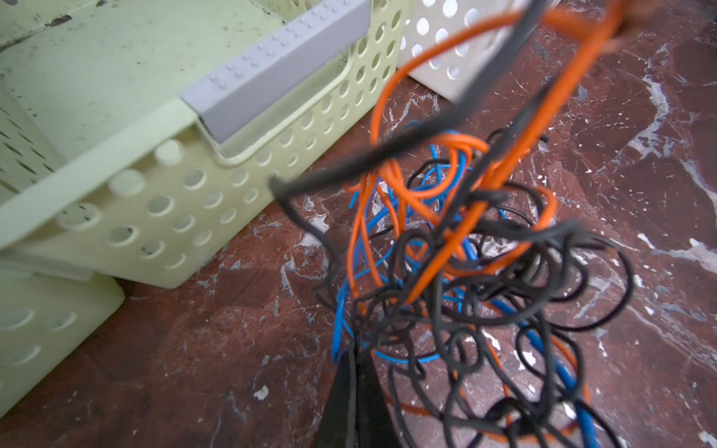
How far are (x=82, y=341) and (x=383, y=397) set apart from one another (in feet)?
0.47

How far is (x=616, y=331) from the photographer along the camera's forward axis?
0.13 metres

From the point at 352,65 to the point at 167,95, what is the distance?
14.9cm

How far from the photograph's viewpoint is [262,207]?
0.15 m

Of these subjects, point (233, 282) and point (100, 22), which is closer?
point (233, 282)

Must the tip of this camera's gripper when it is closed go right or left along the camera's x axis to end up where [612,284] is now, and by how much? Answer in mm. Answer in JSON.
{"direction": "right", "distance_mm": 142}

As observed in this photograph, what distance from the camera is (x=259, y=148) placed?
111mm

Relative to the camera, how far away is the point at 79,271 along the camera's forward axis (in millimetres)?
85

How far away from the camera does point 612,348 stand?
126mm

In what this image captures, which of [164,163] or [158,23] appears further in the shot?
[158,23]

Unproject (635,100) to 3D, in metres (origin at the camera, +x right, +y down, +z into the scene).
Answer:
(0.220, -0.091, 0.199)

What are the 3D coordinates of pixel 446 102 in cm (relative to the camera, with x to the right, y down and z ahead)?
(6.8, -8.6, 19.2)

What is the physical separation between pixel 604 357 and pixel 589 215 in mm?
77

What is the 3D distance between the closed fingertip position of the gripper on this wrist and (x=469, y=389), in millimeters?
61

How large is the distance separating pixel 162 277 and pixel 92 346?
0.166 feet

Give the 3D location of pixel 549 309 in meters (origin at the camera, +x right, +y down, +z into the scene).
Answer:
(0.102, 0.043, 0.134)

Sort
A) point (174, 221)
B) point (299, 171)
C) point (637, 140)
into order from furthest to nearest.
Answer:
1. point (637, 140)
2. point (299, 171)
3. point (174, 221)

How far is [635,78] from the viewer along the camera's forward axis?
20.9 centimetres

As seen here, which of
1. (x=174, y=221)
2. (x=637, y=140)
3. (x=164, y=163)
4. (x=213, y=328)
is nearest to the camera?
(x=164, y=163)

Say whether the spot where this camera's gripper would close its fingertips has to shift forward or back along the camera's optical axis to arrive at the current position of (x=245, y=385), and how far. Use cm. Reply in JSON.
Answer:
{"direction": "forward", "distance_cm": 2.2}

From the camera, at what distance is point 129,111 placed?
17.8 centimetres

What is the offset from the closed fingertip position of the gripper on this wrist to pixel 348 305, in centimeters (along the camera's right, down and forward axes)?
(-0.5, -1.0, 3.7)

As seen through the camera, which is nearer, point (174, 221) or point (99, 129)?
point (174, 221)

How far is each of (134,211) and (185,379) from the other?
7.9cm

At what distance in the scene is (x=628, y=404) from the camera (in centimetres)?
11.7

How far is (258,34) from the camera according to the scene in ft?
0.71

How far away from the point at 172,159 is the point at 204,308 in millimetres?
79
